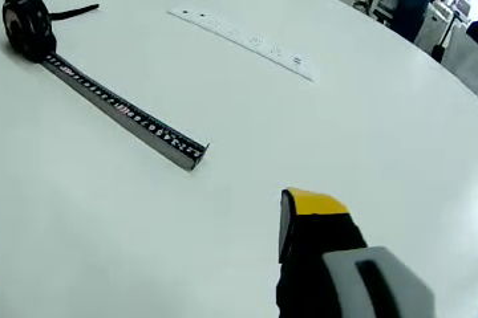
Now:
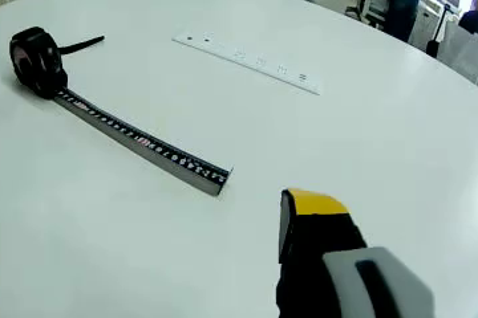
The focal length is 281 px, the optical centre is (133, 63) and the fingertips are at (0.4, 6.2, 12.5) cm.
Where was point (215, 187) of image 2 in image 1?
[190, 162]
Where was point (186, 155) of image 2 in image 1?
[164, 126]
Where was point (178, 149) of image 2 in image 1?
[156, 119]
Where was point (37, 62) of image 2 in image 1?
[27, 26]
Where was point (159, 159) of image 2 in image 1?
[138, 129]
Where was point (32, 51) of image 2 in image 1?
[22, 14]
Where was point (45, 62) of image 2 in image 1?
[34, 26]
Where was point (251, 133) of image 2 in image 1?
[237, 112]
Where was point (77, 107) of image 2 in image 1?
[63, 72]
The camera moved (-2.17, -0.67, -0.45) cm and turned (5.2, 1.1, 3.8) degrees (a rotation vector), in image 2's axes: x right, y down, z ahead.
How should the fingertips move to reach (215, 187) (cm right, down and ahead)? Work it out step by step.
In image 1: (190, 162)
Lens distortion: too large to triangulate
Depth ~ 25.0 cm
Right of the camera ~ 8.1 cm
Down from the camera ~ 12.4 cm
From the fingertips = (right, down, depth) - fingertips = (8.1, 12.4, 25.0) - (0.4, 6.2, 12.5) = (7.7, 6.2, 12.5) cm
Between the fingers? no
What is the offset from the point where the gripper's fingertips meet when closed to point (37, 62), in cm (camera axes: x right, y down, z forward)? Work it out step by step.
In image 1: (27, 26)
Lens distortion: too large to triangulate
Depth ~ 34.8 cm
Right of the camera ~ -12.4 cm
Down from the camera ~ 0.0 cm
From the fingertips = (right, down, depth) - fingertips = (-12.4, 0.0, 34.8) - (0.4, 6.2, 12.5) = (-12.8, -6.2, 22.3) cm
Between the fingers? no
